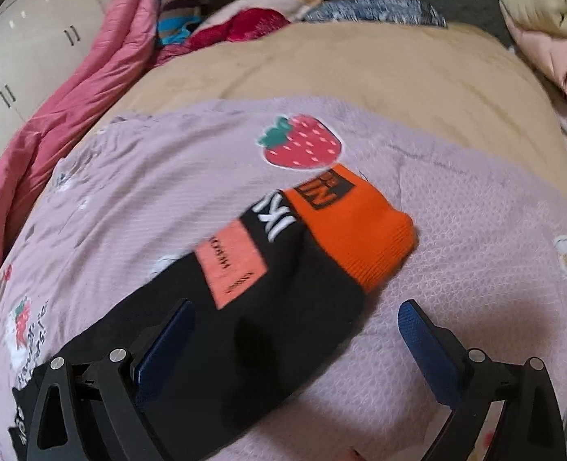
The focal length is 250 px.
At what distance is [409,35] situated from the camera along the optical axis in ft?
1.110

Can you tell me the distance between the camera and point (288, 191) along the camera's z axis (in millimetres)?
164

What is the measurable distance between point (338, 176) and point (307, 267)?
0.066 metres

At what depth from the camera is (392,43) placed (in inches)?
12.56

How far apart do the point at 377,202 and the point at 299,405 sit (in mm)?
119

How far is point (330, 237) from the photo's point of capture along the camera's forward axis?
0.437 feet

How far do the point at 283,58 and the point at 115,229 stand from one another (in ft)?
1.215

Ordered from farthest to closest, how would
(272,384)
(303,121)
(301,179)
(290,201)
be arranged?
(303,121)
(301,179)
(290,201)
(272,384)

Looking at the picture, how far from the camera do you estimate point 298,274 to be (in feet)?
0.445

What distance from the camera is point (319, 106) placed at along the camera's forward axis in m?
0.219

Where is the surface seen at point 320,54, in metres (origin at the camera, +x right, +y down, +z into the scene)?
(0.056, -0.290, 0.335)

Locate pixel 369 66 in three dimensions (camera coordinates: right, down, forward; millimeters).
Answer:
(115, -227, 275)

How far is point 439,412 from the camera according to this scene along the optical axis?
0.077 metres

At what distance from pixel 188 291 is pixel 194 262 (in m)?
0.022

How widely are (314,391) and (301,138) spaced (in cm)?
18.5

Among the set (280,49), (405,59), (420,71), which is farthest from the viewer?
(280,49)

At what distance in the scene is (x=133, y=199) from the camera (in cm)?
21.3

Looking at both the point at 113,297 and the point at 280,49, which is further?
the point at 280,49

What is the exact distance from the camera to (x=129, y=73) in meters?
0.672

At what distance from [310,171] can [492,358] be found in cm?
17.1

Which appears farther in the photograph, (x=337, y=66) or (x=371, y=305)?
(x=337, y=66)

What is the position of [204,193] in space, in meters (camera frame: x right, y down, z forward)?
(-0.065, -0.030, 0.198)

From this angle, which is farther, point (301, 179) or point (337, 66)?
point (337, 66)
